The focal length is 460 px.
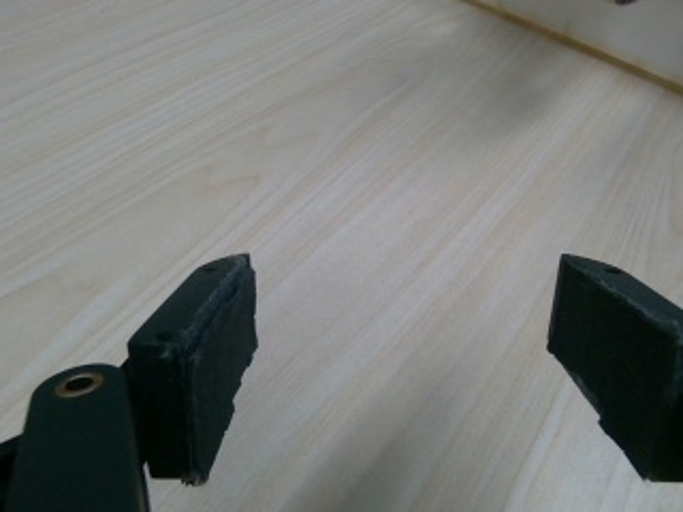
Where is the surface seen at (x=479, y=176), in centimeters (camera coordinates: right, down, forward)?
(6.6, -3.9, 22.1)

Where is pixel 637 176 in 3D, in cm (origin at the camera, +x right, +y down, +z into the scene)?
(14.9, -4.0, 22.5)

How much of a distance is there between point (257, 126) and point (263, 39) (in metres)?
0.086

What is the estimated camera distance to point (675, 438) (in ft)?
0.226

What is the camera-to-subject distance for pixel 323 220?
20.0 cm

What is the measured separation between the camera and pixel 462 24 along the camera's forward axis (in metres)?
0.310

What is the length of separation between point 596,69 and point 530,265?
175 mm

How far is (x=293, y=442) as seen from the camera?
14.5cm

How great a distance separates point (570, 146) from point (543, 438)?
0.158m

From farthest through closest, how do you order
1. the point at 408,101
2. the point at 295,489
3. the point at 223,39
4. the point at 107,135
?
the point at 223,39 → the point at 408,101 → the point at 107,135 → the point at 295,489

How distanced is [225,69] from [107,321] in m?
0.163

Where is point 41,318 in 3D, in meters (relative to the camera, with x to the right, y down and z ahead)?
(-0.106, 0.022, 0.169)

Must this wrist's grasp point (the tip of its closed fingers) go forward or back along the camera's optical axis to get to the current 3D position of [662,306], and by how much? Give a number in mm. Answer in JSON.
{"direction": "back", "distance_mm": 38}

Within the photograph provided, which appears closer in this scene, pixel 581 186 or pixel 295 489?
pixel 295 489

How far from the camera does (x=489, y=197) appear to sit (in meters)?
0.212

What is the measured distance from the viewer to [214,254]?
0.188 m

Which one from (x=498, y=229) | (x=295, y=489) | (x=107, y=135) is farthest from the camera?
(x=107, y=135)

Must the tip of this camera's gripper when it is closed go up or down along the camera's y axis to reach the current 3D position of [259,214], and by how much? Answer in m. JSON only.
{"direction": "up", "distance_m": 0.025}

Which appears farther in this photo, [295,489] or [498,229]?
[498,229]

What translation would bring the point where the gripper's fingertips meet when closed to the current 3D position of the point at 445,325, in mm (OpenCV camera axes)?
(24, 18, 58)

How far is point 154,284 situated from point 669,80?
30.6 centimetres

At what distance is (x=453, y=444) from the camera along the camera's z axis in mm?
146

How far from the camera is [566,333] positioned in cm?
9.5

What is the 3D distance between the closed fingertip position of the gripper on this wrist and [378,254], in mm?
78

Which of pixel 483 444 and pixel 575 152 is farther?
pixel 575 152

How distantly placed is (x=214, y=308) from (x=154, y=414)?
19 millimetres

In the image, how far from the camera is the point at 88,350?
16.2cm
